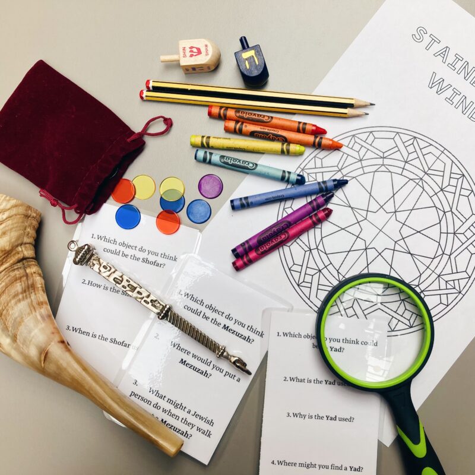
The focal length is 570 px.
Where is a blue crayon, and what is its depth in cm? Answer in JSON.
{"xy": [287, 194], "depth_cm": 43.3}
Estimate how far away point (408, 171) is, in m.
0.437
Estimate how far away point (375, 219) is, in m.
0.434
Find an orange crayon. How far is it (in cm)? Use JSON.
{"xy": [281, 135], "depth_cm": 43.6}
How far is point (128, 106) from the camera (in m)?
0.453
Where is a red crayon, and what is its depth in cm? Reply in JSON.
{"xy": [263, 120], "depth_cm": 43.8}
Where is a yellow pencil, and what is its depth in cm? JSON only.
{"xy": [250, 104], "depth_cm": 43.7}
